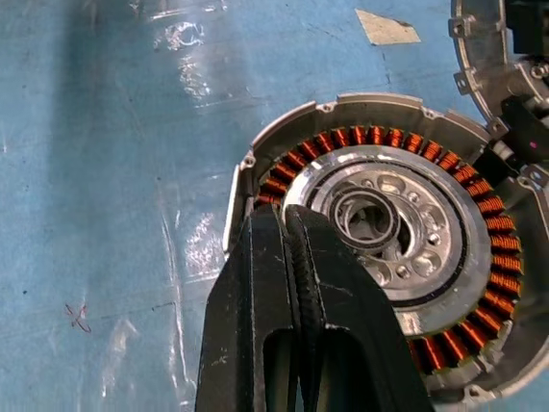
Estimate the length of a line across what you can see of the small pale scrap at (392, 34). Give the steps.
Actual size: about 3.0 cm
Edges: (362, 26), (420, 42)
Size in the image = sqrt((420 - 362)^2 + (42 - 26)^2) = 60 px
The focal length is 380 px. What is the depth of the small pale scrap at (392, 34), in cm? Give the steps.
Distance from the camera = focal length * actual size / size in the image = 380 * 3.0 / 60 = 19.0 cm
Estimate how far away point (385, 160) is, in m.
0.123
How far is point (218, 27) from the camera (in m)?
0.201
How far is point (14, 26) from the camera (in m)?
0.210
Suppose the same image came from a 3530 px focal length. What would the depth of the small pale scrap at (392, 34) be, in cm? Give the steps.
Distance from the camera = focal length * actual size / size in the image = 3530 * 3.0 / 60 = 176.5 cm
